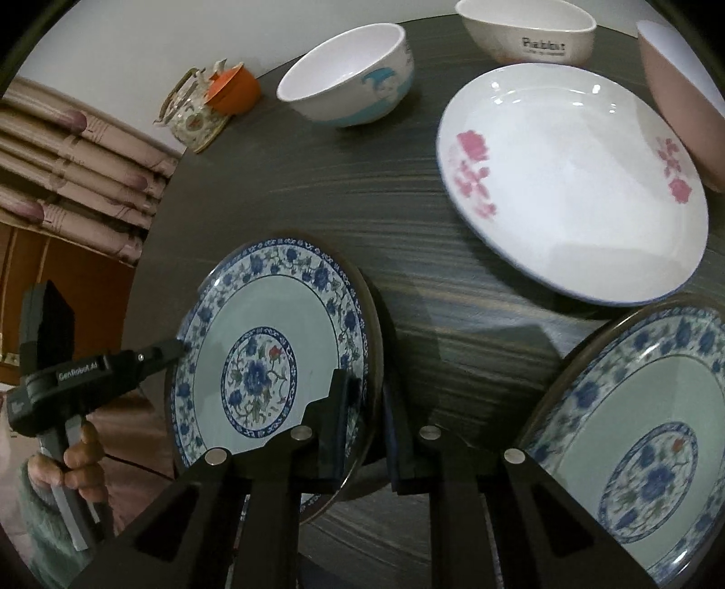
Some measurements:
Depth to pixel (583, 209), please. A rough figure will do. 110 millimetres
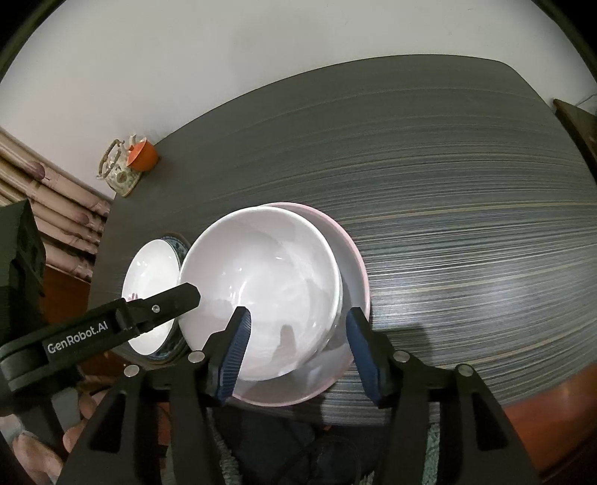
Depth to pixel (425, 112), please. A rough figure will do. 246 millimetres
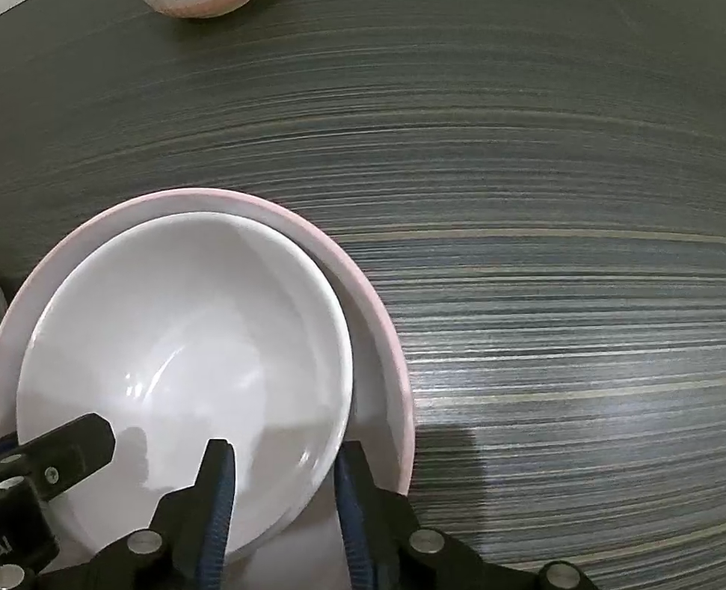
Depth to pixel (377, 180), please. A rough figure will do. 214 millimetres
